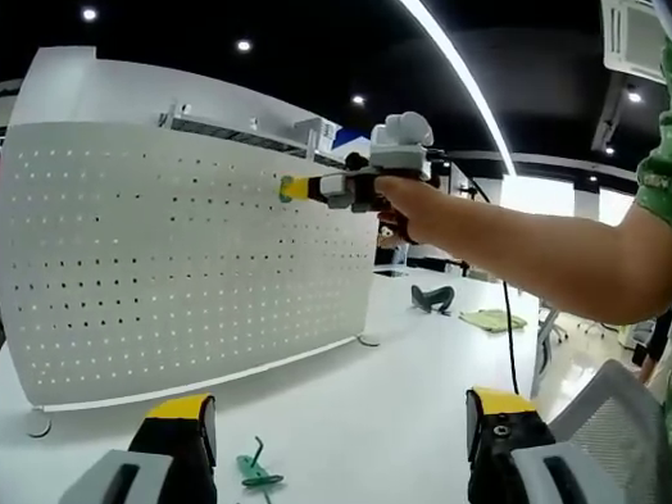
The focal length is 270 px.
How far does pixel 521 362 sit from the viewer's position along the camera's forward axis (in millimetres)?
518

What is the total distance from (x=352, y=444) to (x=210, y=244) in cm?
32.6

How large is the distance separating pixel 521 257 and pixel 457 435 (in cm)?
26.9

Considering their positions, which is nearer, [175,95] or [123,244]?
[123,244]

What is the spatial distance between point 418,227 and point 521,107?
3849 mm

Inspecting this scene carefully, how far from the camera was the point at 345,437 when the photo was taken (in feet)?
0.956

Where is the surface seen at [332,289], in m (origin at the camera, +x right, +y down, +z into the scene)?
(-0.007, 0.075, 0.544)

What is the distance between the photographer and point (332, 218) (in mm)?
513

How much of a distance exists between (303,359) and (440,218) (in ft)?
1.259

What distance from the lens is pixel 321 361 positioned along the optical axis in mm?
503

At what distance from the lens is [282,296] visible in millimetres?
454

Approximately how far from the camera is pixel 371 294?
110.1cm

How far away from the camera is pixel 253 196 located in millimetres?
385

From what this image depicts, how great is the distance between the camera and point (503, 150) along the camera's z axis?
3.521 m

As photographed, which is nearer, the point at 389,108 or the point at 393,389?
the point at 393,389

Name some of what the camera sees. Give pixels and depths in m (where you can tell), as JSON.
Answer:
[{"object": "white table", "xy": [368, 404], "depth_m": 0.371}, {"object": "white pegboard", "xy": [176, 257], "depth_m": 0.311}, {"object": "green cloth", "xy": [490, 321], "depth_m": 0.816}, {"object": "grey mesh chair", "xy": [612, 430]}]

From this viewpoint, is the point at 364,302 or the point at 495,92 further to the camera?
the point at 495,92

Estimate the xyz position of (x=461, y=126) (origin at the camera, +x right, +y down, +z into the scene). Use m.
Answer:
(2.020, -2.078, 3.751)
